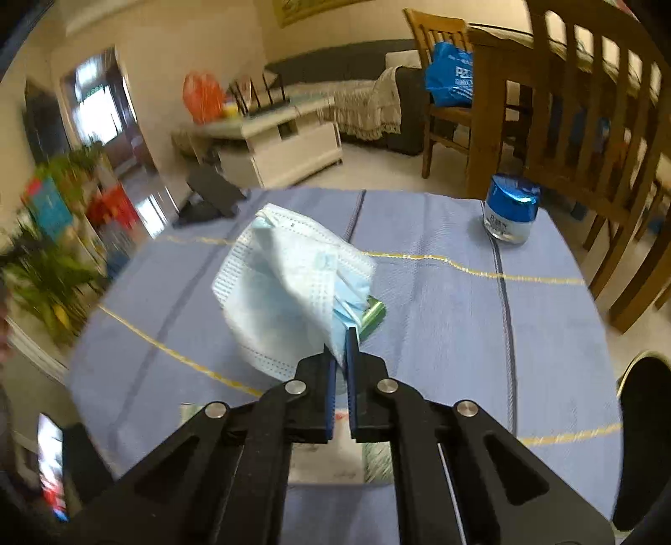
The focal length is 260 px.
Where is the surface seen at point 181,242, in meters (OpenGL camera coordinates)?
(-0.237, 0.043, -0.335)

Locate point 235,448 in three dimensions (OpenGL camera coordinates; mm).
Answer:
(-33, -56, -62)

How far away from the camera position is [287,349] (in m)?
0.121

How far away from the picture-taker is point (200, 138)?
64.82 inches

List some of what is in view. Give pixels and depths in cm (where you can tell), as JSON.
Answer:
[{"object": "pale blue face mask", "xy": [289, 285]}, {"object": "blue tablecloth", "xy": [440, 319], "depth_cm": 19.3}]

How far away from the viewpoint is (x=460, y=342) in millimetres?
176

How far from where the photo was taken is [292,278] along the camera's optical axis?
0.361 ft

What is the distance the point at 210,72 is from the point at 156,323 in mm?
3403

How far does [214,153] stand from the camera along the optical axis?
152.9cm

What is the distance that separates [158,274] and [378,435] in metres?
0.347

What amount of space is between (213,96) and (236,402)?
74.60 inches

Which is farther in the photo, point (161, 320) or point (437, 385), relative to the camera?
point (161, 320)

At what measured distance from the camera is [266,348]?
4.75 inches

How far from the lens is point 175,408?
0.163 meters

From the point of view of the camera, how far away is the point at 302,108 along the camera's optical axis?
3.680 feet

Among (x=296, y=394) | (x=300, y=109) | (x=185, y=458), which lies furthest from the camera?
(x=300, y=109)

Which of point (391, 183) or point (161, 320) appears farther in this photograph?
point (391, 183)

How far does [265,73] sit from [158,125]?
1499 mm
